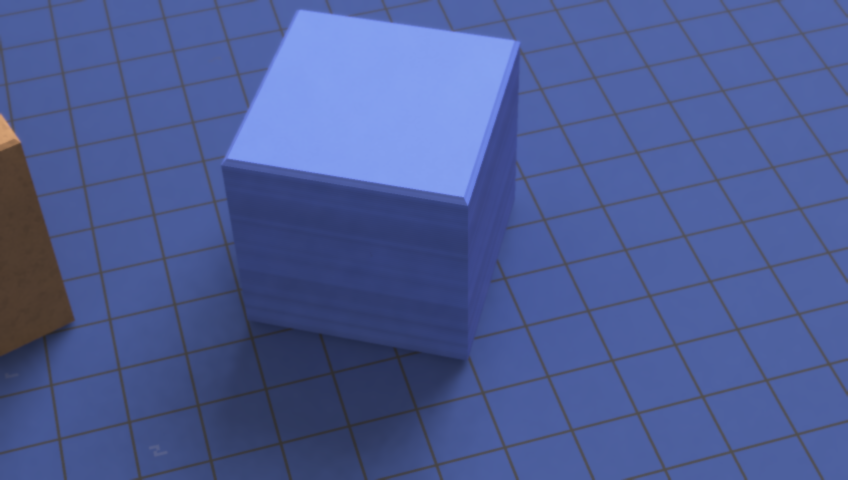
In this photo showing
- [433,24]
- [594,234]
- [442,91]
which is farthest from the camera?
[433,24]

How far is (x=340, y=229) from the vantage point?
291mm

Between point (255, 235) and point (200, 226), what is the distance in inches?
1.81

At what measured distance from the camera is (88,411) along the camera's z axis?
0.306m

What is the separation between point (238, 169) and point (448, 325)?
55 mm

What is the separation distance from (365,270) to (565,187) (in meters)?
0.069

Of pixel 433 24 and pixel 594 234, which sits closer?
pixel 594 234

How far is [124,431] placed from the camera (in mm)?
303

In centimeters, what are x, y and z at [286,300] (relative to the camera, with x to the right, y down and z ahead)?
(-2.9, 1.3, 31.2)

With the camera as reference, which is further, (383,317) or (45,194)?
(45,194)

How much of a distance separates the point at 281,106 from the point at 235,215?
2.4 centimetres

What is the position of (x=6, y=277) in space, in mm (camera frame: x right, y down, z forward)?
(-86, 8, 302)

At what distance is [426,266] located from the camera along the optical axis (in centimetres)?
29.3

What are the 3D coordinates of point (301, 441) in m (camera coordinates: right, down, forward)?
(-0.025, 0.041, 0.300)

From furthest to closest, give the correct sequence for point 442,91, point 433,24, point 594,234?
point 433,24 > point 594,234 > point 442,91

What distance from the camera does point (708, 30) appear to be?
386 millimetres

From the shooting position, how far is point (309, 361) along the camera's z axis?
314 millimetres

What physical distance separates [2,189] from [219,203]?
68 mm

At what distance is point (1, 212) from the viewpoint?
0.954ft

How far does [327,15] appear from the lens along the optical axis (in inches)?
12.41

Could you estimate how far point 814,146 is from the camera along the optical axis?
35.5cm

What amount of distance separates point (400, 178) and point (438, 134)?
0.014 metres
